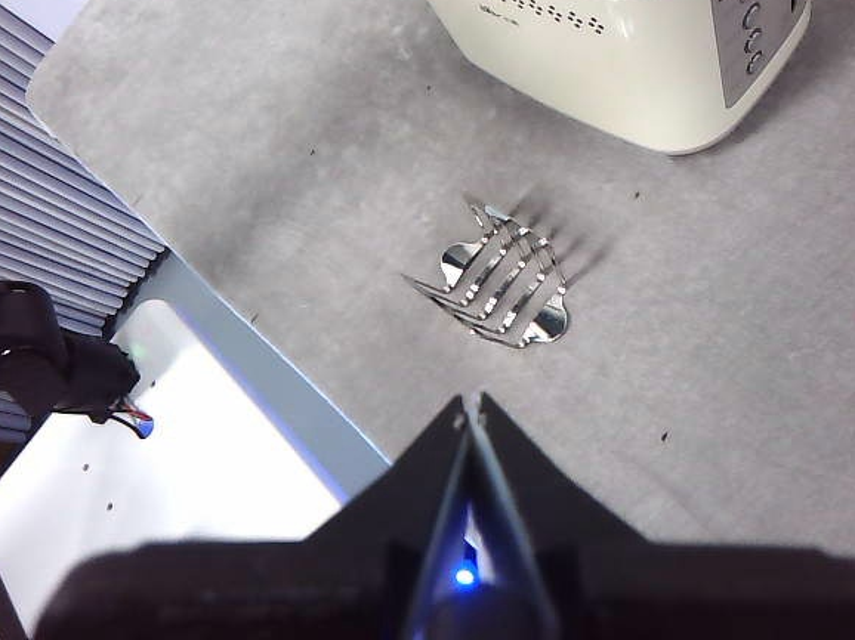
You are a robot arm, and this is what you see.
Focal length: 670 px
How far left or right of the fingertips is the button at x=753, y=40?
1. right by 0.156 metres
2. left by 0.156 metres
1

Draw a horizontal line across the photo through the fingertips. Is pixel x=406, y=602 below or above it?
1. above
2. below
2

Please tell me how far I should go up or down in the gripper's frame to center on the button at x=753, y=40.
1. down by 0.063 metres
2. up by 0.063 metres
2

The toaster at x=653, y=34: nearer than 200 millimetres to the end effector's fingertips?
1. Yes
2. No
2

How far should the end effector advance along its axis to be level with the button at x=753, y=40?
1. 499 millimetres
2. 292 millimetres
2

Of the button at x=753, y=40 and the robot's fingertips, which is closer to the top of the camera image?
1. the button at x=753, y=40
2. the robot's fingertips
1

